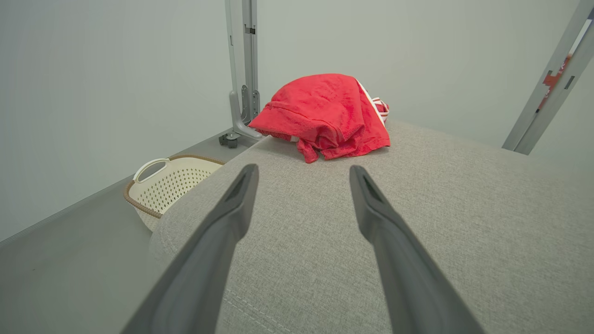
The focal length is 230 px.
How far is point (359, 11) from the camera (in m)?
0.71
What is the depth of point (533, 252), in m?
0.22
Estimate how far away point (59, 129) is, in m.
0.52
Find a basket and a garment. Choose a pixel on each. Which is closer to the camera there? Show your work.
Basket: pixel (153, 192), depth ≈ 65.1 cm
Garment: pixel (325, 115), depth ≈ 33.9 cm
Depths: 33.9 < 65.1
Closer to the camera: garment
